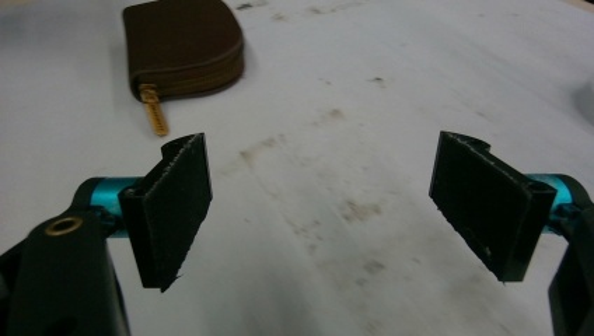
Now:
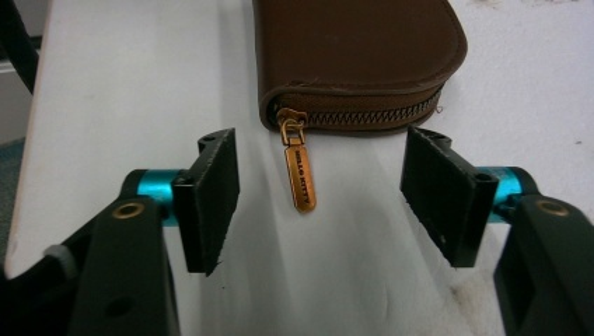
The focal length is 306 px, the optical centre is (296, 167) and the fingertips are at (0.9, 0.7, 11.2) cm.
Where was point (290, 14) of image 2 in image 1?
[143, 38]
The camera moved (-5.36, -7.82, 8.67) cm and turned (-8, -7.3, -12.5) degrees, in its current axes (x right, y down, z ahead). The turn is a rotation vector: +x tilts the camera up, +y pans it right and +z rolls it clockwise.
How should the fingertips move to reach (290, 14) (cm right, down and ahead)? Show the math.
Match in image 1: (143, 38)
Lens distortion: small
With the camera's turn undone = (143, 38) rotated by (8, 7.3, 12.5) degrees = (215, -35)
Disparity in x = 215 - 290 = -75 px
Pixels from centre = 215 - 296 = -81 px
Depth = (focal length · move right - pixels from centre · move ahead) / disparity = (306 · (-5.36) - (-81) · 8.67) / (-75) = (-1640.16 - (-702.27)) / (-75) = -937.89 / (-75) = 12.5 cm
Right of the camera = (x - centre x) · depth / focal length = (290 - 296) · 12.5 / 306 = -0.2 cm
Down from the camera = (y - centre y) · depth / focal length = (14 - 167) · 12.5 / 306 = -6.2 cm
From the fingertips = (right, down, depth) - fingertips = (-0.2, -6.2, 12.5) - (0.9, 0.7, 11.2) = (-1.1, -6.9, 1.3) cm
If I closed now, would that point be between the fingertips? no
